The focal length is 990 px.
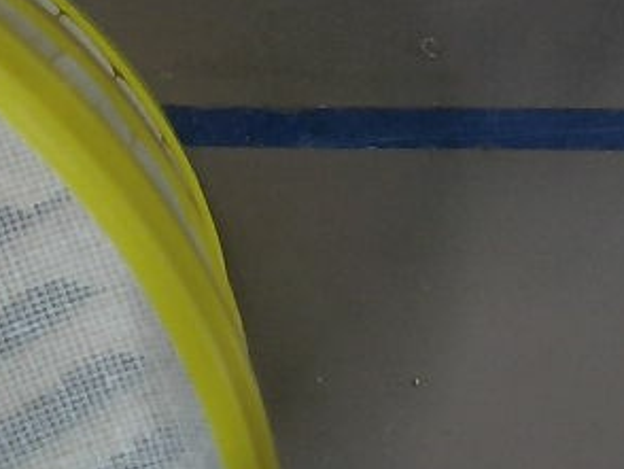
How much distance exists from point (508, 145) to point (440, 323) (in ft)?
0.156

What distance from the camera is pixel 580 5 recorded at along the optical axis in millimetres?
238

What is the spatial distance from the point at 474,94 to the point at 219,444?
0.138m

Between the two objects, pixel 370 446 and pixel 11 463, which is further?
pixel 370 446

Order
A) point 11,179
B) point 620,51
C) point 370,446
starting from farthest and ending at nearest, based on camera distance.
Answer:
point 370,446
point 620,51
point 11,179

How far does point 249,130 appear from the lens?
0.235m

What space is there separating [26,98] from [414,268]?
0.154 metres

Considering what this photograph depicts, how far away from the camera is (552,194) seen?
0.821 ft

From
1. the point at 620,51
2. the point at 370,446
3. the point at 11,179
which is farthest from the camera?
the point at 370,446

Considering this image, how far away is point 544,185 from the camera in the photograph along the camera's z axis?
25.0cm

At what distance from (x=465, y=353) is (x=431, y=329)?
1.1 cm

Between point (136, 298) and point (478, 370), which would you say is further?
point (478, 370)

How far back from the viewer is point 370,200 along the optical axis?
244mm

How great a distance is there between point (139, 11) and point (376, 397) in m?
0.115

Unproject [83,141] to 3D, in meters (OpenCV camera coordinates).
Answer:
(-0.027, -0.011, 0.113)

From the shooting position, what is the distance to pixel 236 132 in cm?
23.5

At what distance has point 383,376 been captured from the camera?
0.847 feet

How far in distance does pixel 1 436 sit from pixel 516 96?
0.481 ft

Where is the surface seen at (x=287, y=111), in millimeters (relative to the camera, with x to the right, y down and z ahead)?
(-6, -29, 235)

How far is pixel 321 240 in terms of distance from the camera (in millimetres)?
246

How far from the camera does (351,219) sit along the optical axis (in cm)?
24.5

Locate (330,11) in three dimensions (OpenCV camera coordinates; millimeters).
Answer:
(4, -52, 230)
